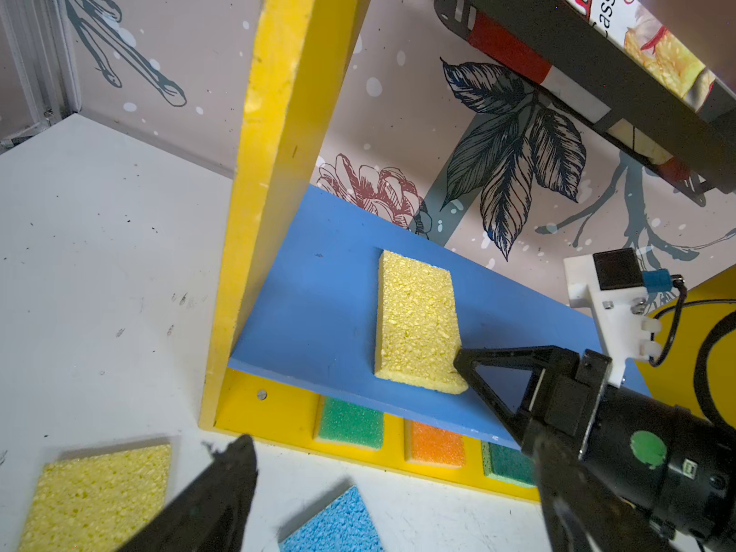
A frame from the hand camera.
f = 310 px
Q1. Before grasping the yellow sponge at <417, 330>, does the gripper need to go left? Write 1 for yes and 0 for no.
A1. 0

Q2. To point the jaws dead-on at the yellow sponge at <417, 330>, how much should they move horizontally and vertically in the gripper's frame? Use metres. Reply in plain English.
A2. To center the yellow sponge at <417, 330> on the tool axis, the gripper moves 0.024 meters right and 0.074 meters down.

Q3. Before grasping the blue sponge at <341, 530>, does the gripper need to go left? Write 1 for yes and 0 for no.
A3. 1

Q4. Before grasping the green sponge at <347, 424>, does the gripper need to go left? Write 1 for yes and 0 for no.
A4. 1

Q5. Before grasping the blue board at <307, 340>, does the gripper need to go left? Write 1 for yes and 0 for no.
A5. 1

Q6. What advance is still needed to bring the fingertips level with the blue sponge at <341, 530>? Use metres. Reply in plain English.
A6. The along-axis distance from the fingertips to the blue sponge at <341, 530> works out to 0.090 meters.

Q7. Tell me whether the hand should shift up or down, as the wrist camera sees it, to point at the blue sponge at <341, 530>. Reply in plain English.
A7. To point right at the blue sponge at <341, 530>, the image-frame shift for the gripper is down.

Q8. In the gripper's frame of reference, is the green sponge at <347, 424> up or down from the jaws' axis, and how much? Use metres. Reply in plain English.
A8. In the tool frame, the vertical correction needed to align with the green sponge at <347, 424> is 0.188 meters down.

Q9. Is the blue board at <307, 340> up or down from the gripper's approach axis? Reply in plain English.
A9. For pointing at the blue board at <307, 340>, the required vertical shift in the tool frame is down.

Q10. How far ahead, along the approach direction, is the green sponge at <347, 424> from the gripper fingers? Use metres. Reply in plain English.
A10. In the pointing direction, the distance still to close between the jaws and the green sponge at <347, 424> is 0.157 meters.

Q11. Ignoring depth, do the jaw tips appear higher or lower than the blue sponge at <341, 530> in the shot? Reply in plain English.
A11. The jaw tips are higher in the shot.

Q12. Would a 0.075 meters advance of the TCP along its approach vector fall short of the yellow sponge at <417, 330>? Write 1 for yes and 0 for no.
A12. 1

